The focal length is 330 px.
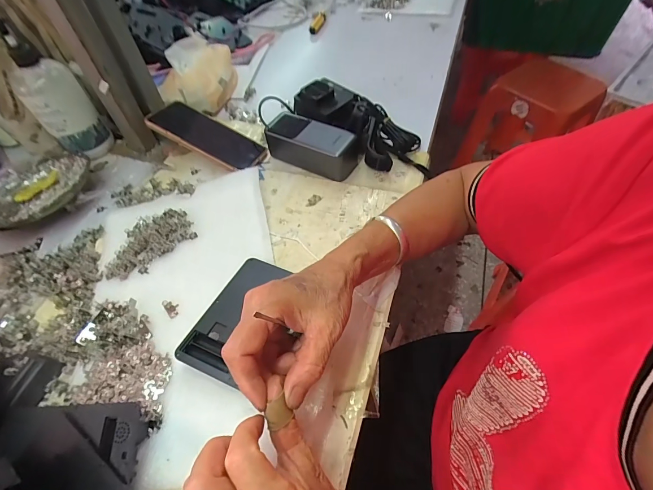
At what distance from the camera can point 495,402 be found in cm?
27.6

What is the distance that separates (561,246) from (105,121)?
623mm

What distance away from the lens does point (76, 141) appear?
1.618ft

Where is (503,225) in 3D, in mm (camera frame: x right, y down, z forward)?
(170, -19, 323)

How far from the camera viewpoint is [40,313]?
1.215ft

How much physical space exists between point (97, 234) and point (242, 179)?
0.650ft

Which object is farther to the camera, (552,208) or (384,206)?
(384,206)

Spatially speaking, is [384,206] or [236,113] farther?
[236,113]

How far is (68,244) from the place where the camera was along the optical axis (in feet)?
1.390

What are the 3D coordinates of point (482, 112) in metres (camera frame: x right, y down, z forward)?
(0.580, -0.494, 1.241)

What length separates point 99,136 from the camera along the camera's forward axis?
0.509 metres

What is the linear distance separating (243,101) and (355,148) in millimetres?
265

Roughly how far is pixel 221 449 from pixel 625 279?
0.259 m

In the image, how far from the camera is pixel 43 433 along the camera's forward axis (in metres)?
0.276

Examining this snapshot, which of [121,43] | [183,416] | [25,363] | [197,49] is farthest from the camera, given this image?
[197,49]

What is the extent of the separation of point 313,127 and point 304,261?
0.686 ft

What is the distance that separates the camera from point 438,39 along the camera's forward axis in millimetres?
803

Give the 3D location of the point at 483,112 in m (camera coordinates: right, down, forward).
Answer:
(0.585, -0.494, 1.242)

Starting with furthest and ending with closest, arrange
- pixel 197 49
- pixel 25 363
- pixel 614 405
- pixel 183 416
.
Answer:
pixel 197 49 → pixel 25 363 → pixel 183 416 → pixel 614 405

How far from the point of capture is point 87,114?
0.488 metres

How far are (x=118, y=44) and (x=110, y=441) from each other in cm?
45.7

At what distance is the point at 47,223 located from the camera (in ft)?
1.467

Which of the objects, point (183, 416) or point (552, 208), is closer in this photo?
point (552, 208)
